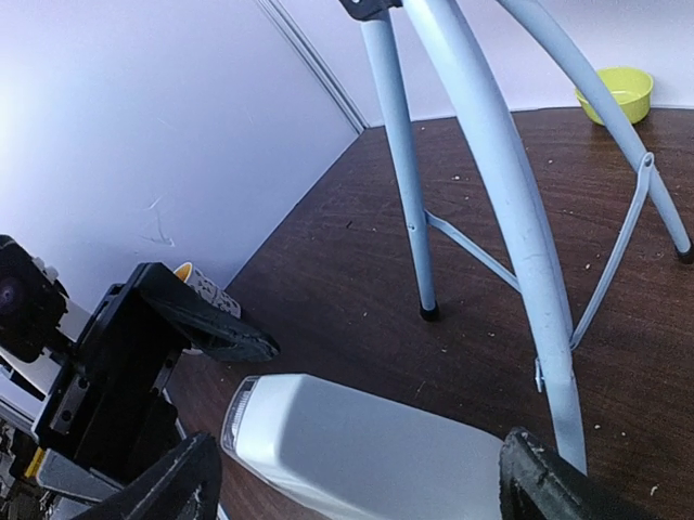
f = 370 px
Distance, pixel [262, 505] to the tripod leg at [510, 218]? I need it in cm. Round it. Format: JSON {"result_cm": 37}
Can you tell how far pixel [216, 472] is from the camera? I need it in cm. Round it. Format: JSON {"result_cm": 9}
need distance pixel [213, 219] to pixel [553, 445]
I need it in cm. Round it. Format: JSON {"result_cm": 68}
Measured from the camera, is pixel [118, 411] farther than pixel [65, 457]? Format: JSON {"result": true}
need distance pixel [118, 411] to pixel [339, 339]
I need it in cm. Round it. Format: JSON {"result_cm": 29}
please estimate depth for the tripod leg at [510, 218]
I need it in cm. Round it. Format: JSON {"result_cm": 10}
